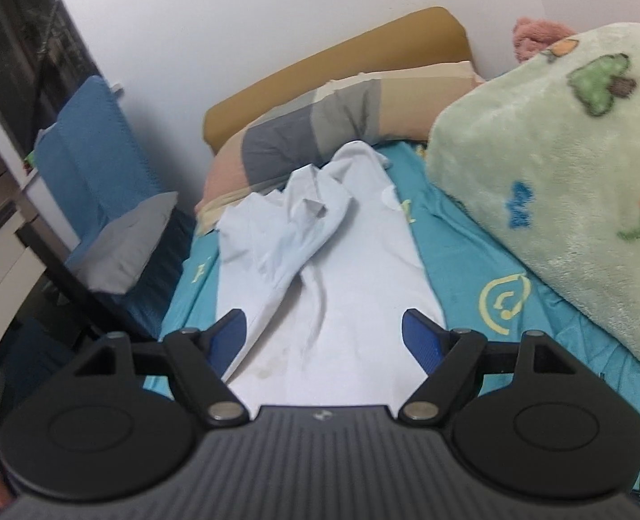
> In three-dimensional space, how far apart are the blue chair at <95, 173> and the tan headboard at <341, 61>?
About 0.923 m.
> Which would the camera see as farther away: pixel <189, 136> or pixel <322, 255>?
Pixel <189, 136>.
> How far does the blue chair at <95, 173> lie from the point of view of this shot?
About 0.974 m.
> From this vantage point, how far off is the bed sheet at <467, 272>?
About 0.338 m.
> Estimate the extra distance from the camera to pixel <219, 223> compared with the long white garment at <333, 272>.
About 0.160 m.
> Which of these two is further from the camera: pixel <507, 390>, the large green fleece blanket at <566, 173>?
The large green fleece blanket at <566, 173>.
